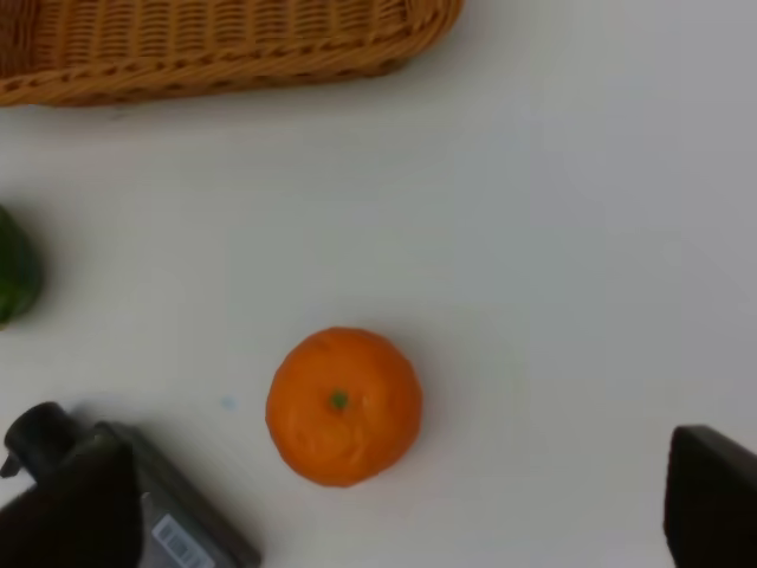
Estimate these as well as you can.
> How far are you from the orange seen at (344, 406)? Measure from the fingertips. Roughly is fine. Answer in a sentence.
The distance from the fingertips to the orange seen at (344, 406) is 21 cm.
